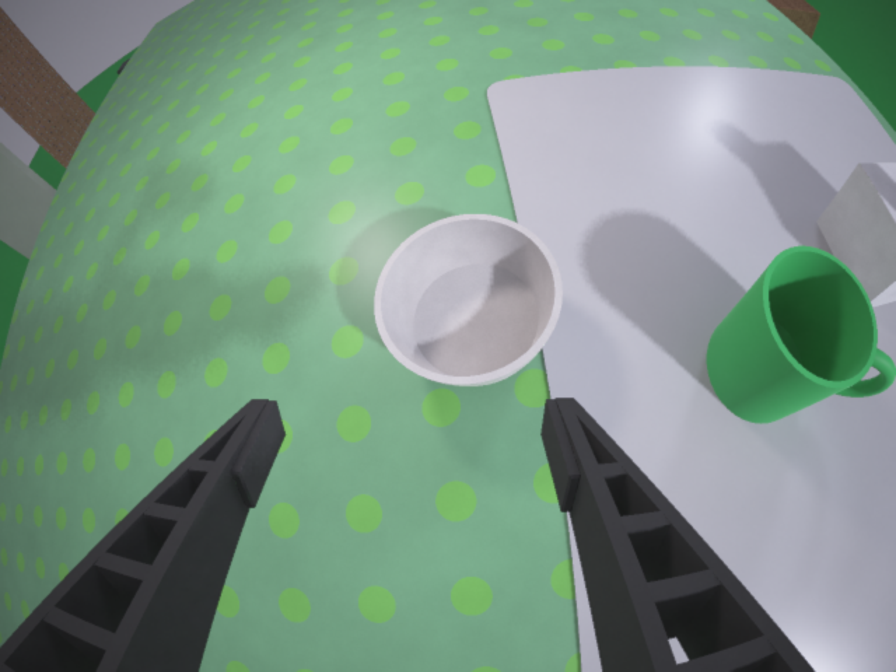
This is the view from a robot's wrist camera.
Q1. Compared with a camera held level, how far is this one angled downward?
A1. About 66 deg.

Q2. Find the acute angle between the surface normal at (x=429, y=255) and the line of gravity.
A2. About 76 deg.

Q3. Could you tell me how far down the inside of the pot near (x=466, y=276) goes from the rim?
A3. About 3.6 cm.

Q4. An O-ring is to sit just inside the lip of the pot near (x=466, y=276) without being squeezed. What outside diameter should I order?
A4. About 9.3 cm.

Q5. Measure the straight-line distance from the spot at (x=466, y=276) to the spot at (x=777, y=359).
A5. About 18.3 cm.

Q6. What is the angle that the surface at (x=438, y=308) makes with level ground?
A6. About 0 deg.

